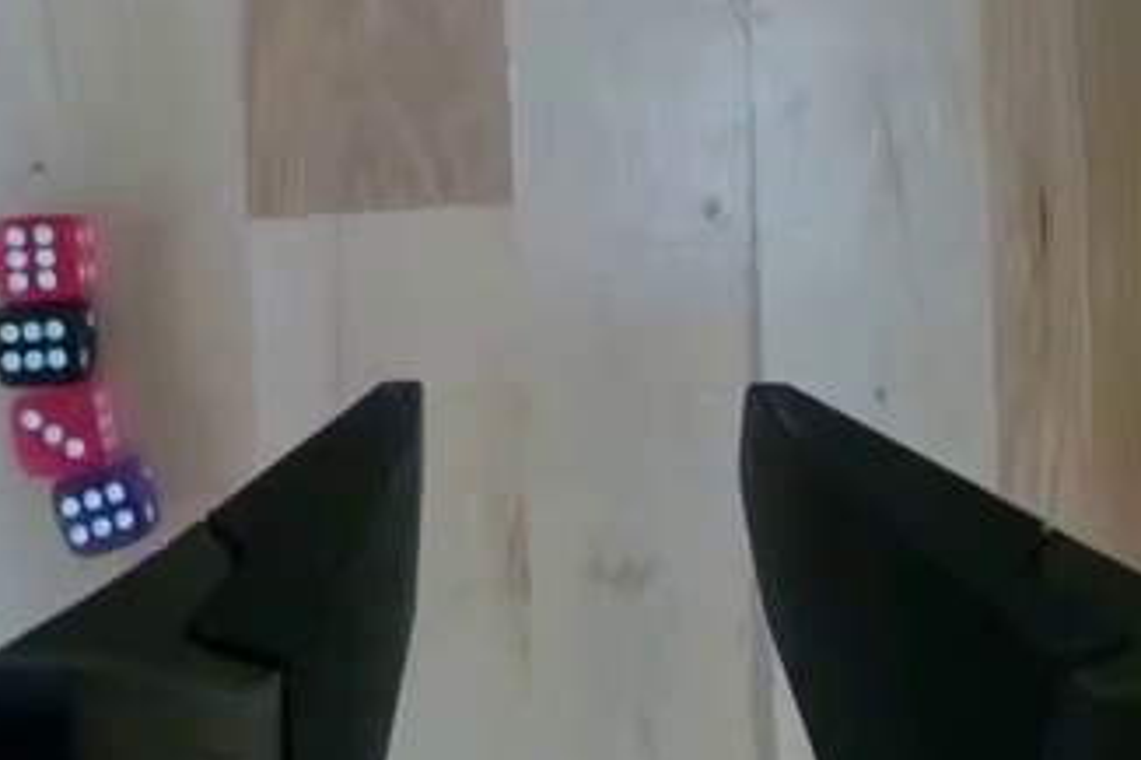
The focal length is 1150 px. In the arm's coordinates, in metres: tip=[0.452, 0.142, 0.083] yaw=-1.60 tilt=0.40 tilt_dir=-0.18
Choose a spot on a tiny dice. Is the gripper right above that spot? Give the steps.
Tiny dice: at (43, 334)
Where the gripper would land: (515, 357)
Error right in the picture ≈ -0.077 m
Error up in the picture ≈ 0.005 m
Picture right, in the arm's axes = (cos(yaw), sin(yaw)) = (cos(-1.60), sin(-1.60)) = (-0.029, -1.000)
Picture up, in the arm's axes = (-sin(yaw), cos(yaw)) = (1.000, -0.029)
Move = error right × picture right + error up × picture up = -0.077 × (-0.029, -1.000) + 0.005 × (1.000, -0.029) = (0.007, 0.077) m
New position = tip + move = (0.452, 0.142) + (0.007, 0.077) = (0.459, 0.219) m
Distance to move = √(0.007² + 0.077²) = 0.077 m
Lined up (within 0.02 m)? 0.077 ≥ 0.02, so no
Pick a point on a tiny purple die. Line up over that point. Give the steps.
Tiny purple die: at (106, 502)
Where the gripper would land: (515, 357)
Error right in the picture ≈ -0.067 m
Error up in the picture ≈ -0.023 m
Picture right, in the arm's axes = (cos(yaw), sin(yaw)) = (cos(-1.60), sin(-1.60)) = (-0.029, -1.000)
Picture up, in the arm's axes = (-sin(yaw), cos(yaw)) = (1.000, -0.029)
Move = error right × picture right + error up × picture up = -0.067 × (-0.029, -1.000) + (-0.023) × (1.000, -0.029) = (-0.021, 0.068) m
New position = tip + move = (0.452, 0.142) + (-0.021, 0.068) = (0.431, 0.210) m
Distance to move = √((-0.021)² + 0.068²) = 0.071 m
Lined up to begin with (within 0.02 m)? 0.071 ≥ 0.02, so no
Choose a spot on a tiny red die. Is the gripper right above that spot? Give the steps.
Tiny red die: at (68, 439)
Where the gripper would land: (515, 357)
Error right in the picture ≈ -0.074 m
Error up in the picture ≈ -0.012 m
Picture right, in the arm's axes = (cos(yaw), sin(yaw)) = (cos(-1.60), sin(-1.60)) = (-0.029, -1.000)
Picture up, in the arm's axes = (-sin(yaw), cos(yaw)) = (1.000, -0.029)
Move = error right × picture right + error up × picture up = -0.074 × (-0.029, -1.000) + (-0.012) × (1.000, -0.029) = (-0.010, 0.074) m
New position = tip + move = (0.452, 0.142) + (-0.010, 0.074) = (0.442, 0.216) m
Distance to move = √((-0.010)² + 0.074²) = 0.075 m
Lined up (within 0.02 m)? 0.075 ≥ 0.02, so no
